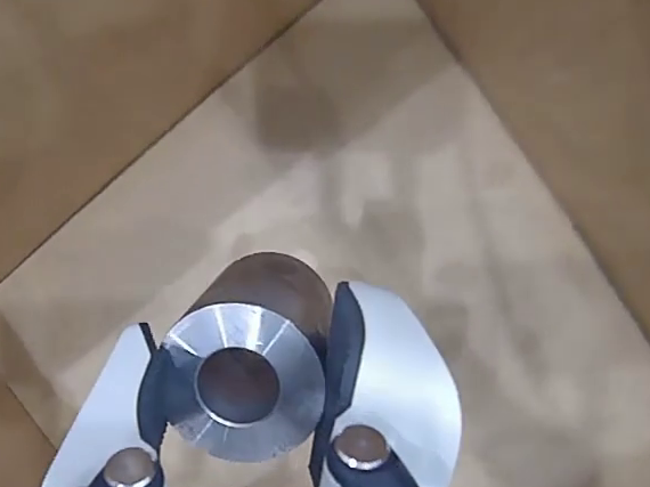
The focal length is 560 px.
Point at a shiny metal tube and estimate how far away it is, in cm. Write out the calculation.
Location: (216, 430)
Edge pixels: (167, 350), (322, 361)
Size in the image = sqrt((322 - 167)**2 + (361 - 350)**2) = 155 px
True size ~ 3.2 cm
Depth = focal length * true size / size in the image = 560 * 3.2 / 155 = 11.6 cm
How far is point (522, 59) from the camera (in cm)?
13.8
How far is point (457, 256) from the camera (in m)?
0.197
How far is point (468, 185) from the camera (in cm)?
19.2
